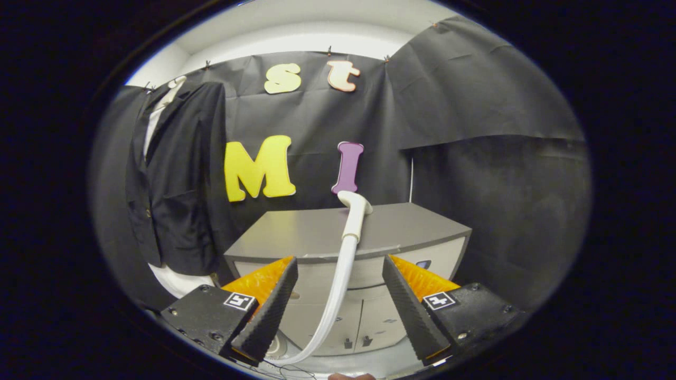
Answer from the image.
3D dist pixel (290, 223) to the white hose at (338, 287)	27.6 centimetres.
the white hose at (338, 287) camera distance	19.8 centimetres.
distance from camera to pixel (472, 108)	33.6 centimetres.
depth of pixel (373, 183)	90.1 centimetres.
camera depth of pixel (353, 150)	83.7 centimetres.
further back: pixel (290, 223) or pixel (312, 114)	Pixel (312, 114).
